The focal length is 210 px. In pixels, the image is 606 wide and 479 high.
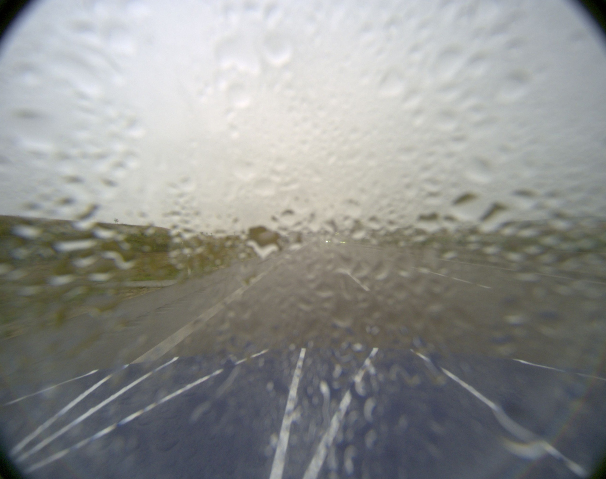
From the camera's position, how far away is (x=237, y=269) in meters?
12.6

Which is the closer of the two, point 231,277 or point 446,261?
point 231,277

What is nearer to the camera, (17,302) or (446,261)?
(17,302)

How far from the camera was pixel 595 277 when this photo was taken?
7.39 m

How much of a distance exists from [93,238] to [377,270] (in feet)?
101

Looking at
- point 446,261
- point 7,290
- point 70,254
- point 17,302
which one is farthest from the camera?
point 70,254

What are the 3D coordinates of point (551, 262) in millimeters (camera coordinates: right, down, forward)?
(10397, 846, 8941)

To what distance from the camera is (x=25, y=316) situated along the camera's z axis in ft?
18.3

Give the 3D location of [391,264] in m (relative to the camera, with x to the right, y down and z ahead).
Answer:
(5.16, 1.37, 12.62)

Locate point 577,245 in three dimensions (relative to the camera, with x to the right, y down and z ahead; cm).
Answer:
(1096, 14, 855)

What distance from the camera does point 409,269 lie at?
1089cm

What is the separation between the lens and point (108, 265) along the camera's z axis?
1515 cm

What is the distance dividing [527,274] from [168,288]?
14181 mm

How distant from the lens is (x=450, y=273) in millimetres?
9347

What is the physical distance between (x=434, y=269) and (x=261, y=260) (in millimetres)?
12616

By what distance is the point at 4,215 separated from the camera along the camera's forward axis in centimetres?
5399

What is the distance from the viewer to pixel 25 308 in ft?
20.3

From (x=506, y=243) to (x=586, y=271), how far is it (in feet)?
12.9

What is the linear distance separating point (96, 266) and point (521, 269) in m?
25.1

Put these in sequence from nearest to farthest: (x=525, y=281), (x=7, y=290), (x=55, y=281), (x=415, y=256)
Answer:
(x=525, y=281) < (x=7, y=290) < (x=55, y=281) < (x=415, y=256)

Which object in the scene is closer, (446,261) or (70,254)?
(446,261)

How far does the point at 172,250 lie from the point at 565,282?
3636 cm

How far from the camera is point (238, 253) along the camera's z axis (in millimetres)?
27875
